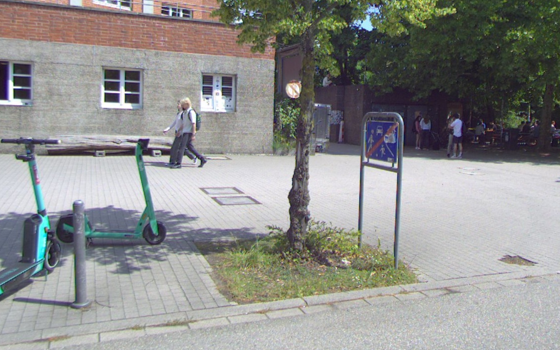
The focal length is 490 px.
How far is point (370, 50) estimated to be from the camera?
24.8m

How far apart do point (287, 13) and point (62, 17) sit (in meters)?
10.7

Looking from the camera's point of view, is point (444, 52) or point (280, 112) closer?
point (280, 112)

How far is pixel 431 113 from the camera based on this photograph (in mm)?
27865

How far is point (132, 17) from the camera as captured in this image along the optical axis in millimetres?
14684

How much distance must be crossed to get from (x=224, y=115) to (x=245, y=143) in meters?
1.13

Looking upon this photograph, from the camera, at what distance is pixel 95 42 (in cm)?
1441

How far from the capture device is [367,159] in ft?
17.9

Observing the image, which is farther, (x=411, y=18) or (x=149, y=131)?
(x=149, y=131)

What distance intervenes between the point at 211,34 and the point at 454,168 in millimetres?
8500

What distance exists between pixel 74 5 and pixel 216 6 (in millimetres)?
9974

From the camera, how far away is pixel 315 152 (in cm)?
1670

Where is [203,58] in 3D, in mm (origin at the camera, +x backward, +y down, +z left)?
(-15634, -3605, 2436)

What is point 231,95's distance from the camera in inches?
641

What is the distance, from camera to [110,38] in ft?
47.8

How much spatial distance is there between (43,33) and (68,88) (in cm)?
160

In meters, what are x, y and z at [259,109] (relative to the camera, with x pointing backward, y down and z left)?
(-16.47, -2.14, 0.70)

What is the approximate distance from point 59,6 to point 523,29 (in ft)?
48.5

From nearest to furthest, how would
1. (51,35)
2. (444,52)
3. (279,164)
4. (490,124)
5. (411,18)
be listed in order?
(411,18) < (279,164) < (51,35) < (444,52) < (490,124)

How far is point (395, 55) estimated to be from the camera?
984 inches

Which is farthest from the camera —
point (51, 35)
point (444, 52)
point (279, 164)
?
point (444, 52)

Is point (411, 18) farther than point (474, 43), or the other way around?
point (474, 43)

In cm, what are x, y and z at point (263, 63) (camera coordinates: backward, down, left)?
(-1634, -361, 55)
